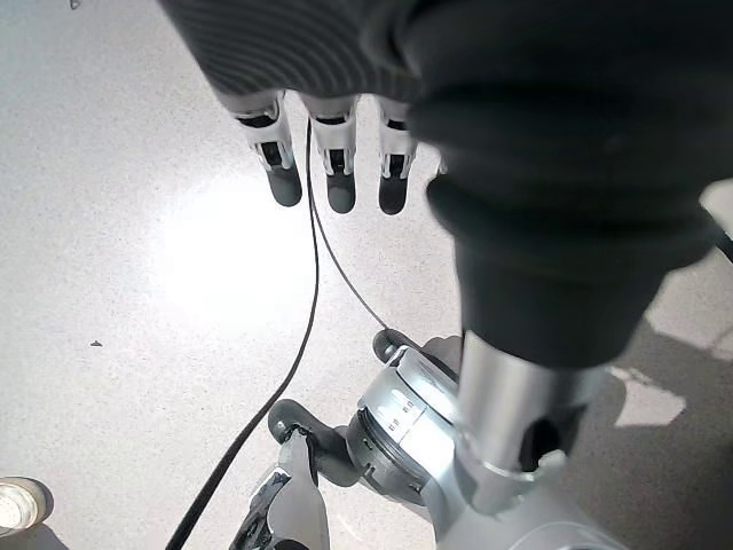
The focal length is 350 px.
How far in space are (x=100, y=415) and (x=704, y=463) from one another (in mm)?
1086

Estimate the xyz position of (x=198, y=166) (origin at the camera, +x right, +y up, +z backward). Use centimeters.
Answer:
(-27.0, 22.7, -59.6)

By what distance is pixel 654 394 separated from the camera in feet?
2.140

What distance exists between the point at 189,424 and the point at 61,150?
517 mm

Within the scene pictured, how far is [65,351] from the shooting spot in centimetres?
60.8

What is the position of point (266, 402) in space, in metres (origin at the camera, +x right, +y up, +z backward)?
(-0.159, -0.174, -0.601)

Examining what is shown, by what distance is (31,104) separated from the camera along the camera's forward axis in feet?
2.001

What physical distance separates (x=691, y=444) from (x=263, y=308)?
2.679 ft

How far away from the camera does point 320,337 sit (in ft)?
2.001

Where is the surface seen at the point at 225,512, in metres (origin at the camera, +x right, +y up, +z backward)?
(-0.241, -0.381, -0.635)

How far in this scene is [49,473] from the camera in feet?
2.023

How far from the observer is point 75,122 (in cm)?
60.5

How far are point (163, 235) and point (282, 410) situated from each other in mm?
357

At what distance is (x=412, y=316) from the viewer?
59.5 centimetres

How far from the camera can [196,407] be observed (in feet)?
1.982

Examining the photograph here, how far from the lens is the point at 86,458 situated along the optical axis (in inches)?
24.11

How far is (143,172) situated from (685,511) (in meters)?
1.144

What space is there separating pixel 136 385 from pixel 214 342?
0.501ft
